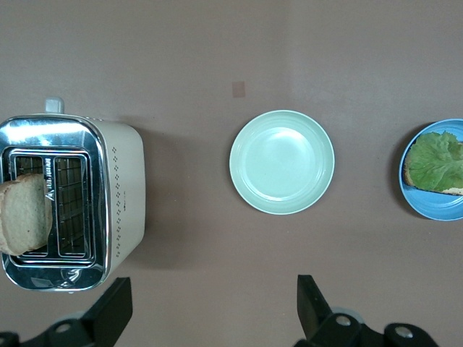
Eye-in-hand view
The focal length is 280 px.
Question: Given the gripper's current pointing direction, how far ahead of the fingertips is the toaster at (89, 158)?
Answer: 0.214m

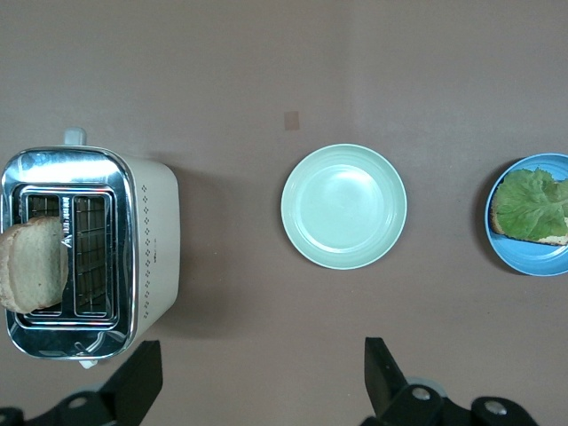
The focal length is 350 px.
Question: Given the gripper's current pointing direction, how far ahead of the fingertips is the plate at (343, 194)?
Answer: 0.403m

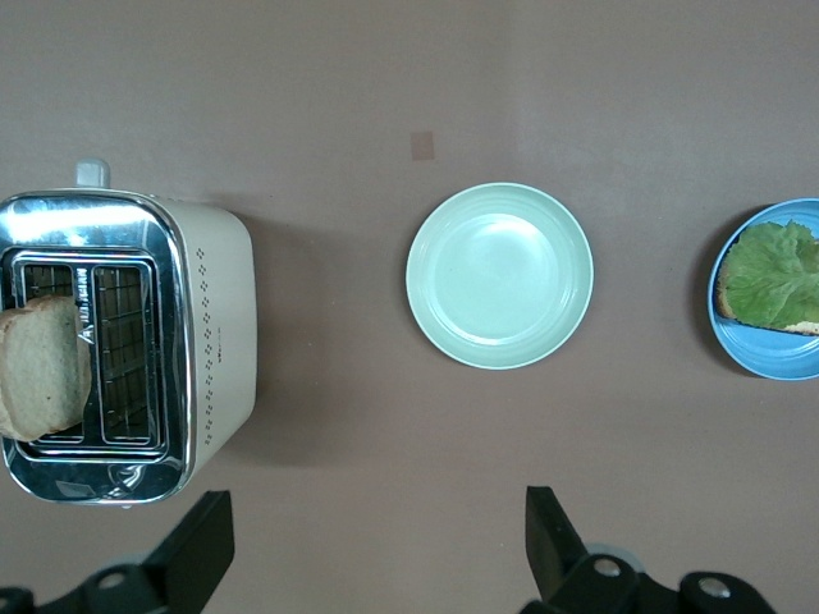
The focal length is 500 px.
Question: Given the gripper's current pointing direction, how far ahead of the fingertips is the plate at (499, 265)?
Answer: 0.387m

